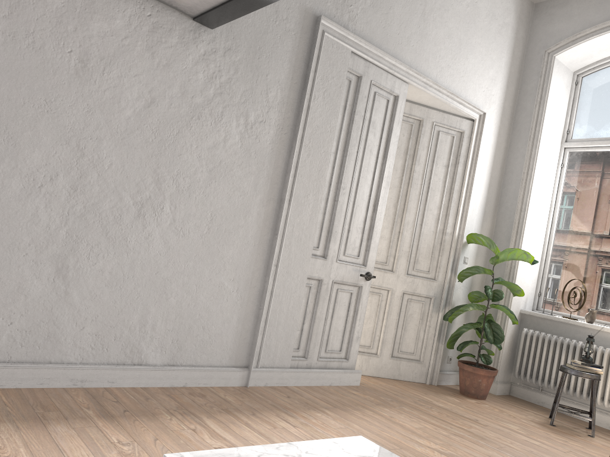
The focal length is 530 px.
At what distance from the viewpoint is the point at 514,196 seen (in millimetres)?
5861

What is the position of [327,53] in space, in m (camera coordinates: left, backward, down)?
(-0.18, -4.25, -1.45)

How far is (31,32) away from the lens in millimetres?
2926

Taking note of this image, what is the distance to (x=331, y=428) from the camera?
3398 mm

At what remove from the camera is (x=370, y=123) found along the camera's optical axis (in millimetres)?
4670

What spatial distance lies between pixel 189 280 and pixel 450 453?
205 centimetres

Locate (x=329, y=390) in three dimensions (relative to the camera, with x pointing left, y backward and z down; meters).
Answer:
(-0.20, -4.38, 1.31)

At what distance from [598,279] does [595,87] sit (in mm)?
2160

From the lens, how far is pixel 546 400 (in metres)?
5.46

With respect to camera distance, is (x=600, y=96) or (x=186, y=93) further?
(x=600, y=96)

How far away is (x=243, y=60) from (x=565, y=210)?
13.5 feet

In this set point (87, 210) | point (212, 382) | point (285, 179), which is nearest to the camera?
point (87, 210)

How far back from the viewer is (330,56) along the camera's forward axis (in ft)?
14.0

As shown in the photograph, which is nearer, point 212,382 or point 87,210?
point 87,210

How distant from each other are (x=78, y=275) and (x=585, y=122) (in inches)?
216

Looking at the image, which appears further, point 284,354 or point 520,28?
point 520,28

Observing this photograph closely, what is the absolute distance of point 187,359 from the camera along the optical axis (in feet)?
12.2

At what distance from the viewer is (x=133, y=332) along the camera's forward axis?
344cm

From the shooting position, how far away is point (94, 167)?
320 cm

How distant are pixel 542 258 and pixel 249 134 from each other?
3873mm

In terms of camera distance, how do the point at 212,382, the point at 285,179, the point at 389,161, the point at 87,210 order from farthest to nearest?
1. the point at 389,161
2. the point at 285,179
3. the point at 212,382
4. the point at 87,210

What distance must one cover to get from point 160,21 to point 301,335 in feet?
8.48

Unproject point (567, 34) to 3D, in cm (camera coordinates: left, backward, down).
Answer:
(-285, -573, -216)
